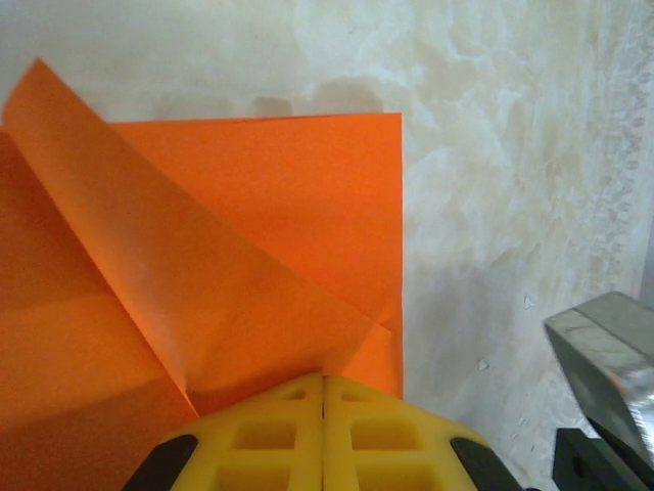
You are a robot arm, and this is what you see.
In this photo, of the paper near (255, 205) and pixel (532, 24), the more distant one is pixel (532, 24).
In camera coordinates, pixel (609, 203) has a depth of 31.1 centimetres.
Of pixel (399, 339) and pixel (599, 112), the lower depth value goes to pixel (399, 339).
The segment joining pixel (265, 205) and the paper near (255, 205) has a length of 0.2 centimetres.
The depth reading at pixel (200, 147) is 6.7 centimetres.
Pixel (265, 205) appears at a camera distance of 7.5 centimetres.
